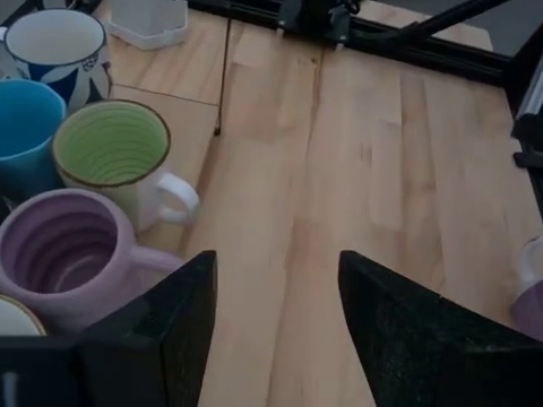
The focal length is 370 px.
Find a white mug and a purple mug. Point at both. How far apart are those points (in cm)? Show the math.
White mug: pixel (110, 145), depth ≈ 30.6 cm
Purple mug: pixel (70, 259), depth ≈ 29.0 cm
Difference in the image plane ≈ 9.7 cm
Depth difference = 30.6 - 29.0 = 1.6 cm
Total distance = sqrt(difference in the image plane^2 + depth difference^2) = sqrt(9.7^2 + 1.6^2) = 9.8 cm
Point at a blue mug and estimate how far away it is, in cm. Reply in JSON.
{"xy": [0, 122], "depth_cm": 31.4}
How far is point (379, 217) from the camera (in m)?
0.463
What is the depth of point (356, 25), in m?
0.668
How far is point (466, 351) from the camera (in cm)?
5.5
